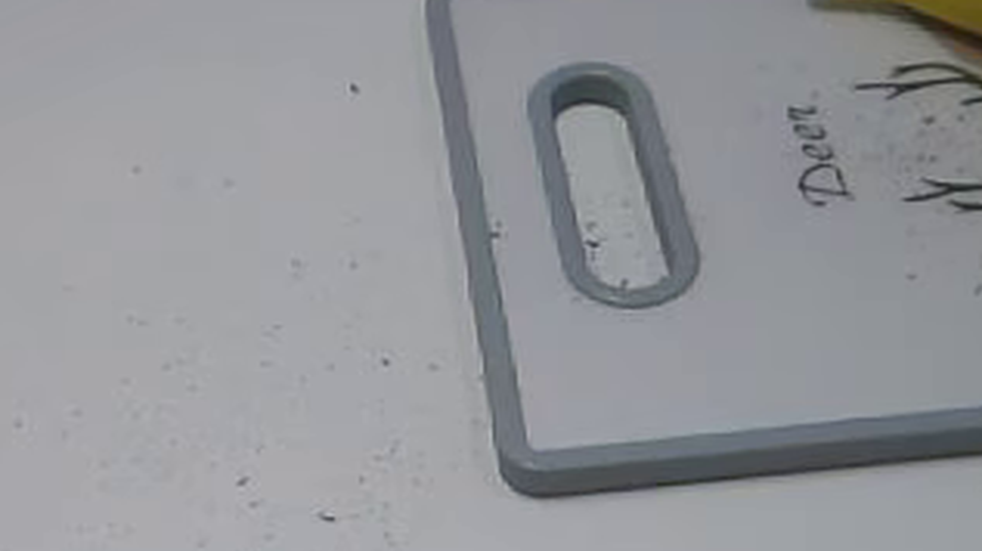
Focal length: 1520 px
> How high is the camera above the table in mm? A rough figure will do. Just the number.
331
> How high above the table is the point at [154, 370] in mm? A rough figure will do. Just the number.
0
